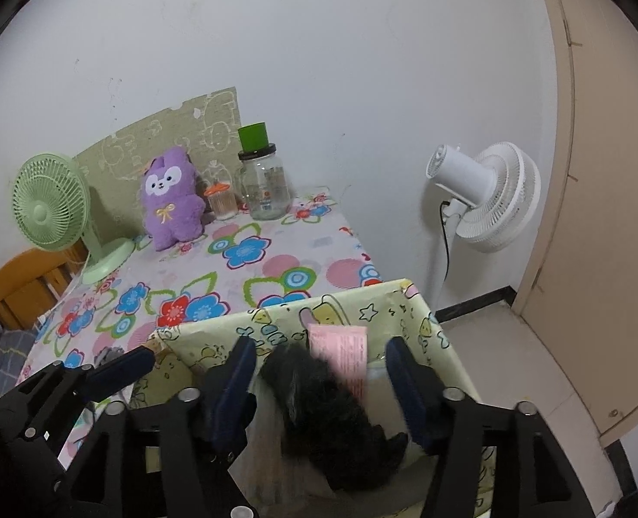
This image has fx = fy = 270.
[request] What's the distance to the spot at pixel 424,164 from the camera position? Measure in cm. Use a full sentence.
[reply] The z-distance from the camera to the spot at pixel 424,164 is 65.7 cm.
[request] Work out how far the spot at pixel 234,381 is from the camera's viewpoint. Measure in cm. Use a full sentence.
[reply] The spot at pixel 234,381 has a depth from the camera of 8.5 cm.
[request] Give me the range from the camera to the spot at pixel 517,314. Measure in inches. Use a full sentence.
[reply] From where the picture was taken, the spot at pixel 517,314 is about 40.8 in away.
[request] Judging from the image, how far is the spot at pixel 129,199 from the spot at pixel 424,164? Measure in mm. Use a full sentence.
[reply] The straight-line distance between the spot at pixel 129,199 and the spot at pixel 424,164 is 785 mm.
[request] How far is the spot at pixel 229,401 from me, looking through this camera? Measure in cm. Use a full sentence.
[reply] In this image, the depth of the spot at pixel 229,401 is roughly 7.6 cm.
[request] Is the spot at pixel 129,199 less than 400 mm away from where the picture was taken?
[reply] No.
